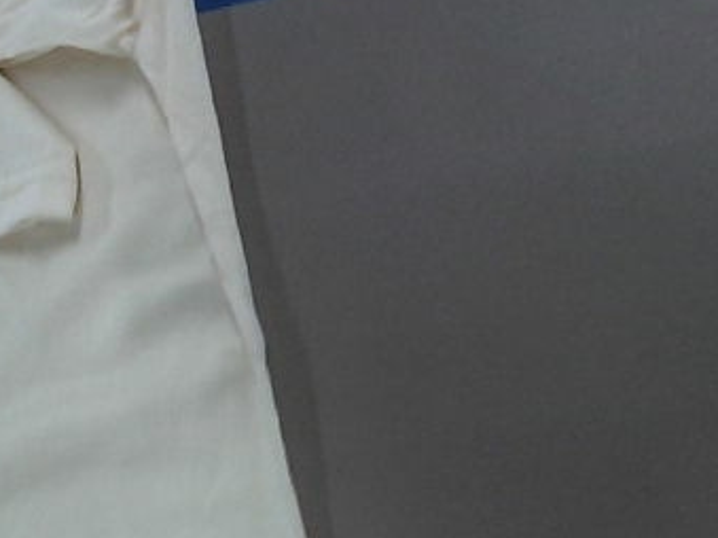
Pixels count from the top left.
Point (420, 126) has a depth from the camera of thirty-one centimetres.
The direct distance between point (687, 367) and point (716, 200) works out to five centimetres.
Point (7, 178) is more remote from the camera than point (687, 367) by six centimetres.
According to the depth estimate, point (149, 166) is thirty-three centimetres from the camera.
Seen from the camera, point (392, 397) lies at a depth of thirty centimetres.
